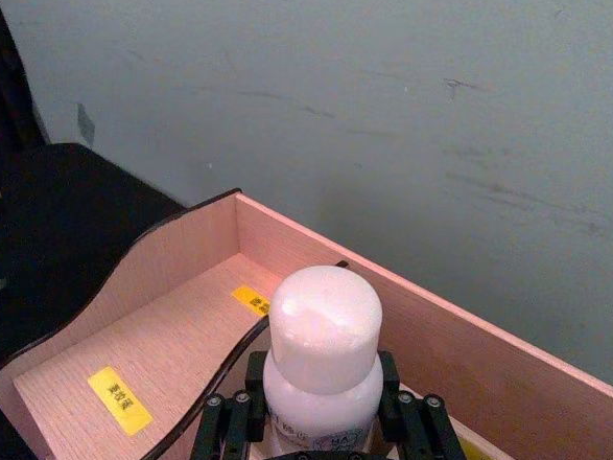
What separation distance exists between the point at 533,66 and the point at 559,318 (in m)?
0.165

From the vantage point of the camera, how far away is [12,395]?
233mm

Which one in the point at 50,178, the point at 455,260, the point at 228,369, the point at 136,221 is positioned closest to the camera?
the point at 228,369

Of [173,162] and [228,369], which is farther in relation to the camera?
[173,162]

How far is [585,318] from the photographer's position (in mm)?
266

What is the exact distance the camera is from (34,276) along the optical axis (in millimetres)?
431

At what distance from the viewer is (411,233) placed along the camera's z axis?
33.0 cm

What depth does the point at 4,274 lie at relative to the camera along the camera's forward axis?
17.01 inches

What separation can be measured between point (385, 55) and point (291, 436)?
246 mm

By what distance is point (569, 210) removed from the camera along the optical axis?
24.6 cm

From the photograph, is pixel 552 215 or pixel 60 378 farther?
pixel 552 215

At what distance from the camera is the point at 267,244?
0.303 meters

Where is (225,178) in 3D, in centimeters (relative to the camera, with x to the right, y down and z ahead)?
(-9.4, -5.9, 47.4)

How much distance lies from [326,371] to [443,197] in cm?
21.2

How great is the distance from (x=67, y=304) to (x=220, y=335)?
0.227 metres

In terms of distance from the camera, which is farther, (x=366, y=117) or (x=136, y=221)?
(x=136, y=221)

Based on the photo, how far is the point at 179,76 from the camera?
45.1 centimetres

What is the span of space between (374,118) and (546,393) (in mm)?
208

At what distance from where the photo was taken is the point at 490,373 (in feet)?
0.689

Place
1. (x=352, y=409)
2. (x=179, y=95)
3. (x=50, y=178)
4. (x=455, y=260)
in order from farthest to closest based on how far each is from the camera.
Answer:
(x=50, y=178) → (x=179, y=95) → (x=455, y=260) → (x=352, y=409)

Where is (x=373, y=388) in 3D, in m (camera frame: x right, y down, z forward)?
(0.022, 0.052, 0.133)

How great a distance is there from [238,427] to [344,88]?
260mm

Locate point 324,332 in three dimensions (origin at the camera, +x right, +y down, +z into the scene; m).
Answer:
(0.005, 0.029, 0.116)
